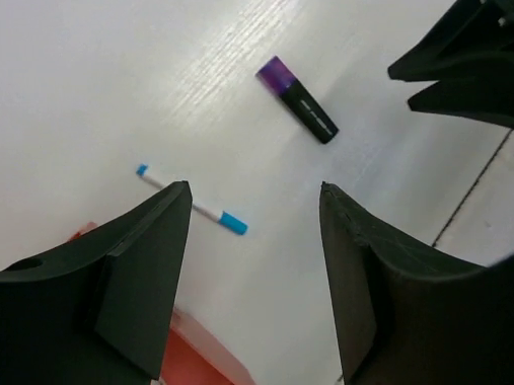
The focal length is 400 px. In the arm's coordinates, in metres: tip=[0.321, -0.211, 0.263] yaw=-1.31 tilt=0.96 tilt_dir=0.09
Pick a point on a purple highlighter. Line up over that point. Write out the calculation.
Purple highlighter: at (276, 75)
Going straight down, the gripper lands at: (201, 177)
Offset right in the image ≈ 0.073 m
Offset up in the image ≈ 0.102 m
Image right, in the arm's axes = (cos(yaw), sin(yaw)) = (cos(-1.31), sin(-1.31)) = (0.258, -0.966)
Image up, in the arm's axes = (-sin(yaw), cos(yaw)) = (0.966, 0.258)
Move = offset right × image right + offset up × image up = 0.073 × (0.258, -0.966) + 0.102 × (0.966, 0.258) = (0.117, -0.044) m
Target = tip + move = (0.321, -0.211) + (0.117, -0.044) = (0.438, -0.255) m
Distance to move = √(0.117² + (-0.044)²) = 0.125 m
Lined up before the move (within 0.02 m)? 0.125 ≥ 0.02, so no
